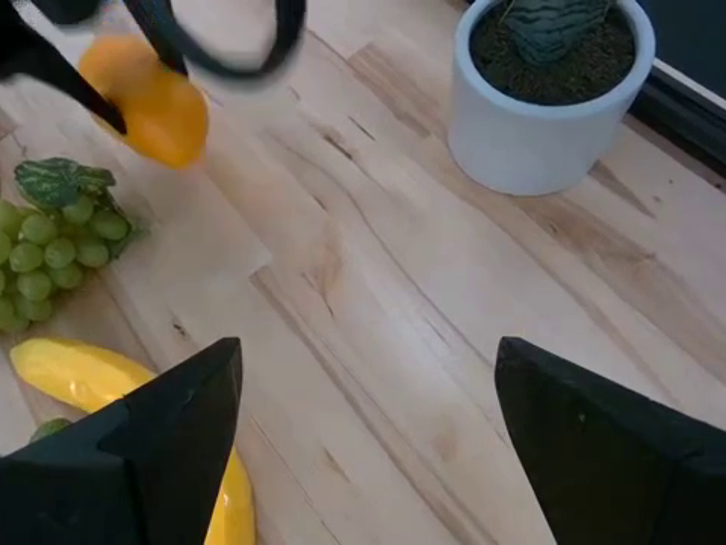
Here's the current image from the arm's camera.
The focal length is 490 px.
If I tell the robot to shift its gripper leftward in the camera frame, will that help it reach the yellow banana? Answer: yes
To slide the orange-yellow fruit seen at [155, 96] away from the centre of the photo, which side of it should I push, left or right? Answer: right
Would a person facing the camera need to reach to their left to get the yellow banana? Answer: no
